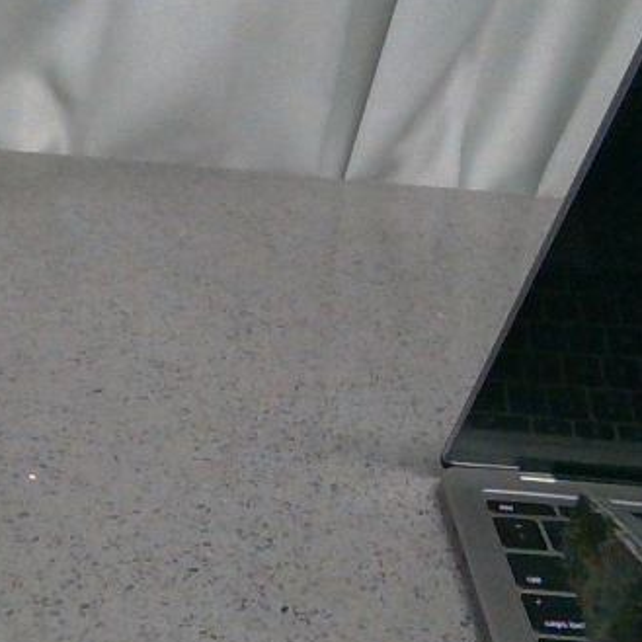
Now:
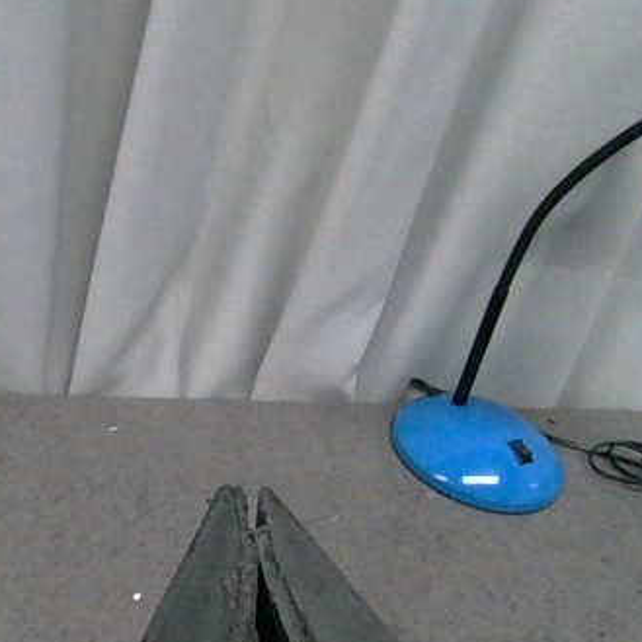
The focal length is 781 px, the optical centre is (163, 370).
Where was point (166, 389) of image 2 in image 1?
[446, 178]
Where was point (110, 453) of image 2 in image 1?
[396, 217]
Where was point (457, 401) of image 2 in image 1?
out of view
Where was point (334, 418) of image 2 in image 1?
hidden
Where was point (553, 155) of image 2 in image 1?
out of view
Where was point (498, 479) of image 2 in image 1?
out of view
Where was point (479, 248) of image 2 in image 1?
out of view
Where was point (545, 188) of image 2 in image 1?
out of view
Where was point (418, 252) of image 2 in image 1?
out of view
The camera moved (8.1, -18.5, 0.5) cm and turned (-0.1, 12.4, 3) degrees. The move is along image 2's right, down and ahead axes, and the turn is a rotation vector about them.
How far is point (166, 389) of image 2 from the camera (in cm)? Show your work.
Same point in image 1: (446, 178)
Lens distortion: small
Corrected for the turn = (446, 178) rotated by (0.1, -12.4, -3) degrees = (256, 177)
Parallax in y = 177 - 389 = -212 px
Pixels from centre = 177 - 370 = -193 px
Depth = (focal length * move down - pixels from centre * move ahead) / parallax = (781 * (-18.5) - (-193) * 0.5) / (-212) = (-14448.5 - (-96.5)) / (-212) = -14352 / (-212) = 67.7 cm
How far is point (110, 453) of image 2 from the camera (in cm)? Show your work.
Same point in image 1: (396, 217)
Lens distortion: small
Corrected for the turn = (396, 217) rotated by (0.1, -12.4, -3) degrees = (213, 214)
Parallax in y = 214 - 453 = -239 px
Pixels from centre = 214 - 370 = -156 px
Depth = (focal length * move down - pixels from centre * move ahead) / parallax = (781 * (-18.5) - (-156) * 0.5) / (-239) = (-14448.5 - (-78)) / (-239) = -14370.5 / (-239) = 60.1 cm
